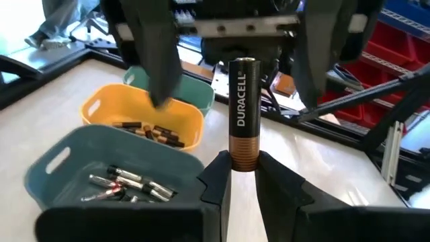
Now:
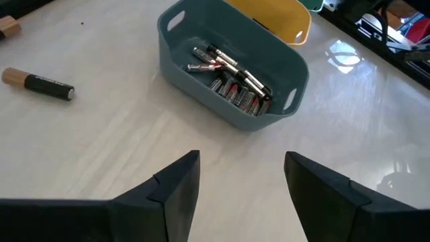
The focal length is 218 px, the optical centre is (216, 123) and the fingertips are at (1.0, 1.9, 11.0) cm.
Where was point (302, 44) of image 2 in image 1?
[198, 143]
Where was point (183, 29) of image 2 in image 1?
[74, 162]
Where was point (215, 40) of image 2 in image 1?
[115, 159]
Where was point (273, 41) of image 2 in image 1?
[168, 151]
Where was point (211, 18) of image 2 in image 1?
[104, 142]
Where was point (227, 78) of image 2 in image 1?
[130, 197]
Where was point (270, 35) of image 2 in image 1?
[163, 146]
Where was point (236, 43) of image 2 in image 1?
[138, 156]
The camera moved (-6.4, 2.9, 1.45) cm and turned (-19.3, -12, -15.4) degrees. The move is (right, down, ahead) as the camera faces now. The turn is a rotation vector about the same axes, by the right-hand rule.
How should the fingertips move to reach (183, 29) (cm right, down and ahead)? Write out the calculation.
Same point in image 1: (74, 162)
Lens distortion: small
Without the rotation = (74, 162) rotated by (19.3, 12, 15.4) degrees = (134, 58)
Parallax in x = 134 − 183 = -49 px
Pixels from centre = 134 − 216 = -82 px
Depth = (focal length × move right − pixels from centre × move ahead) / parallax = (218 × (-6.4) − (-82) × 1.45) / (-49) = (-1395.2 − (-118.9)) / (-49) = -1276.3 / (-49) = 26.0 cm
Right of the camera ≈ -4.1 cm
Down from the camera ≈ -11.2 cm
From the fingertips = (right, down, depth) − fingertips = (-4.1, -11.2, 26.0) − (1.0, 1.9, 11.0) = (-5.1, -13.1, 15.0) cm
Would closing now pinch that exact spot? no
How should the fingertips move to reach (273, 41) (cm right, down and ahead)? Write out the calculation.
Same point in image 1: (168, 151)
Lens distortion: small
Without the rotation = (168, 151) rotated by (19.3, 12, 15.4) degrees = (218, 70)
Parallax in x = 218 − 273 = -55 px
Pixels from centre = 218 − 216 = 2 px
Depth = (focal length × move right − pixels from centre × move ahead) / parallax = (218 × (-6.4) − 2 × 1.45) / (-55) = (-1395.2 − 2.9) / (-55) = -1398.1 / (-55) = 25.4 cm
Right of the camera = (x − centre x) × depth / focal length = (273 − 216) × 25.4 / 218 = 6.6 cm
Down from the camera = (y − centre y) × depth / focal length = (41 − 123) × 25.4 / 218 = -9.6 cm
From the fingertips = (right, down, depth) − fingertips = (6.6, -9.6, 25.4) − (1.0, 1.9, 11.0) = (5.6, -11.5, 14.4) cm
Would closing now pinch that exact spot? no
